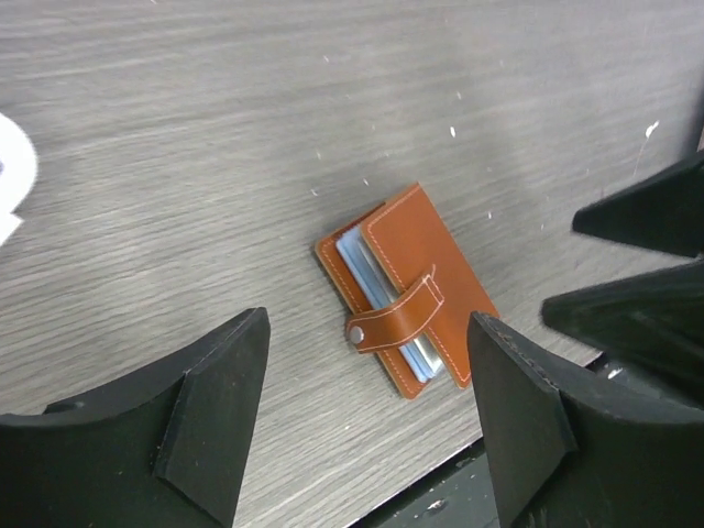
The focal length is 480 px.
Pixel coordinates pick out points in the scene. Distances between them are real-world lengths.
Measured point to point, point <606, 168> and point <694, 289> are 271 mm apart.
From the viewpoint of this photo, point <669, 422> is 55 mm away.
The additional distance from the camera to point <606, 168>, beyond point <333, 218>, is 113 mm.
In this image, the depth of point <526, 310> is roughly 323 mm.
